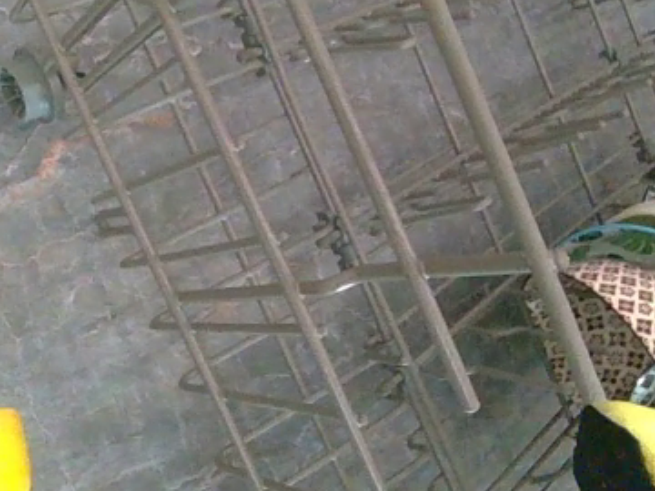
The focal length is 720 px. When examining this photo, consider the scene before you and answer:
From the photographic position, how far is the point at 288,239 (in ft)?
1.308

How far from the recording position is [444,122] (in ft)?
1.582

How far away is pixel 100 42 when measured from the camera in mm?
347

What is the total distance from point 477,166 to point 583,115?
0.459ft

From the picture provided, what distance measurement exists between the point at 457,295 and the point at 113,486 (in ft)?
0.799

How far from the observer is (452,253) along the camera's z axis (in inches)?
18.78

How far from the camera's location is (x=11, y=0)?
0.323 m

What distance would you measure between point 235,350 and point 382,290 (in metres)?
0.107

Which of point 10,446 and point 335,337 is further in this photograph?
point 335,337

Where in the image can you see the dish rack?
(326,104)

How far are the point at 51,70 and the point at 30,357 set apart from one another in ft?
0.422

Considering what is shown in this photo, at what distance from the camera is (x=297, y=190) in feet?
1.343

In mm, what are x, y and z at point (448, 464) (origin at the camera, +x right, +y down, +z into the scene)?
(73, 131, 450)

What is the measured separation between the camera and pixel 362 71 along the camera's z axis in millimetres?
449

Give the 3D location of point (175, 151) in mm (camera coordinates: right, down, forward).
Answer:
(-79, -49, 367)

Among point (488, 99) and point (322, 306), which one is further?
point (488, 99)

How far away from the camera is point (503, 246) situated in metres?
0.507

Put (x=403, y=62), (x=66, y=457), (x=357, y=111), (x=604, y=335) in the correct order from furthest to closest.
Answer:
(x=403, y=62) > (x=357, y=111) > (x=604, y=335) > (x=66, y=457)
